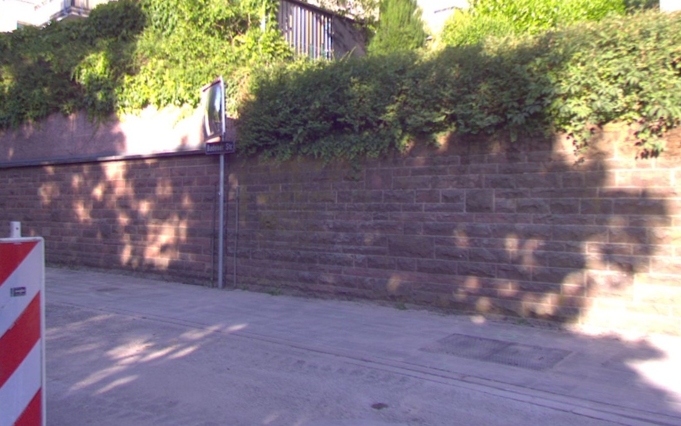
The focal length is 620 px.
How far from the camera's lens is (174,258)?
11.1 m

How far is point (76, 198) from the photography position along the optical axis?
12.9m

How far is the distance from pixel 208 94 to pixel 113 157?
14.1 feet

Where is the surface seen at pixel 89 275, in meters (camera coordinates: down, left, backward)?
(1.24, 5.13, -12.21)

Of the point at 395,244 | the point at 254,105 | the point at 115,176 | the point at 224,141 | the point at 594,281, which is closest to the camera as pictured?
the point at 594,281

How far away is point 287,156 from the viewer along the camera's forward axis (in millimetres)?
9486

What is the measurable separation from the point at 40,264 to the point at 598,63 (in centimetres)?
1195

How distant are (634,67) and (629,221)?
171 centimetres

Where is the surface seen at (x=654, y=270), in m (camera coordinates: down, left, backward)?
(0.57, -3.21, -6.82)

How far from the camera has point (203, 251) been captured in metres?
10.7

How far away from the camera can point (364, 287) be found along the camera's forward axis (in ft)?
29.0

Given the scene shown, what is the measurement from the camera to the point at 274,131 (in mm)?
9751

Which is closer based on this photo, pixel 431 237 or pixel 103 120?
pixel 431 237

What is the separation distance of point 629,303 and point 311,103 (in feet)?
16.4

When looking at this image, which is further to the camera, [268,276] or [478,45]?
[268,276]

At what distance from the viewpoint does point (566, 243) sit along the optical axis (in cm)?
736

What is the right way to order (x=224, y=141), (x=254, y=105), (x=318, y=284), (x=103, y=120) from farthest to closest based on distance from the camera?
(x=103, y=120) > (x=224, y=141) > (x=254, y=105) > (x=318, y=284)

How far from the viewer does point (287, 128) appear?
962 centimetres

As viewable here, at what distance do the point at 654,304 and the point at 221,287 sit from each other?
245 inches

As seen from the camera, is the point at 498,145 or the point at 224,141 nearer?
the point at 498,145

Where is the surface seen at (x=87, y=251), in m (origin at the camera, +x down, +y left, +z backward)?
(0.81, 5.35, -12.63)

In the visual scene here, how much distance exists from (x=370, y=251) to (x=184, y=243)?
3921mm

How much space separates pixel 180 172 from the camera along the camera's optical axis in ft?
36.3
